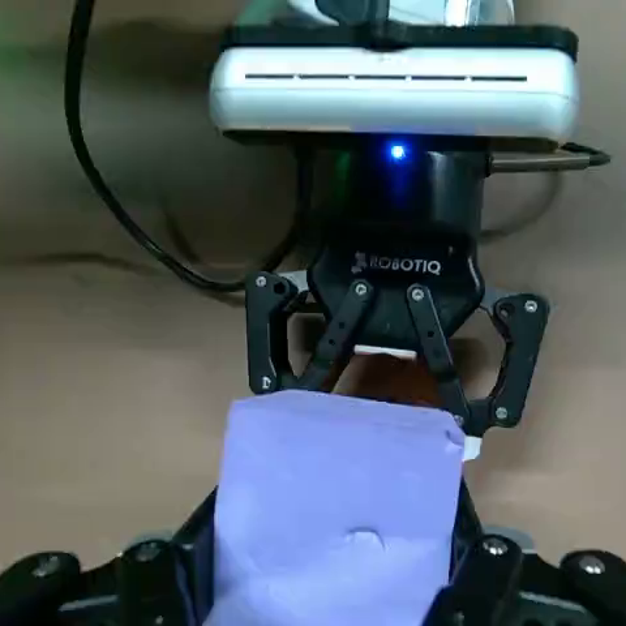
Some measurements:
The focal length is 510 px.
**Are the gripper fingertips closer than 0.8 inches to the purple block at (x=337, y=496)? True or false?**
False.

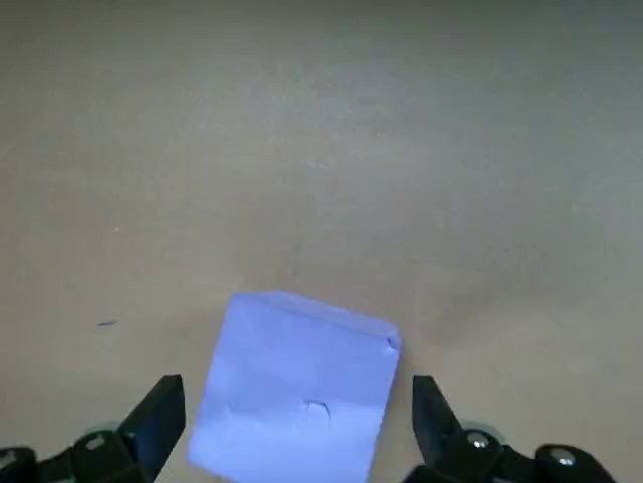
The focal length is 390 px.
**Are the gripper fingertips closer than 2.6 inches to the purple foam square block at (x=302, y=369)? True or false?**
True.

